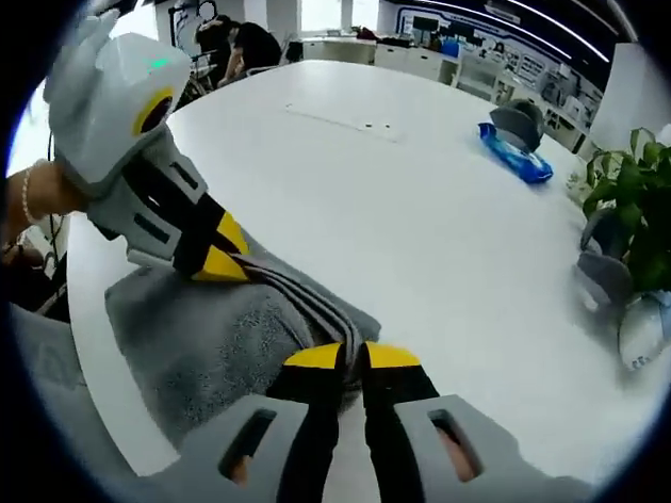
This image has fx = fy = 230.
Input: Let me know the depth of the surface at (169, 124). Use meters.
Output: 0.449
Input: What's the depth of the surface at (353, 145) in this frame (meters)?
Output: 0.300
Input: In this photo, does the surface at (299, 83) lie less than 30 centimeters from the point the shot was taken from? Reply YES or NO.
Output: NO
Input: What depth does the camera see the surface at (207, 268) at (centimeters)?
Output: 13.1
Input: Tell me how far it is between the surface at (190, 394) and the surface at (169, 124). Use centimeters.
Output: 69.2
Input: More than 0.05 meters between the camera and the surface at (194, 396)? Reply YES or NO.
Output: YES
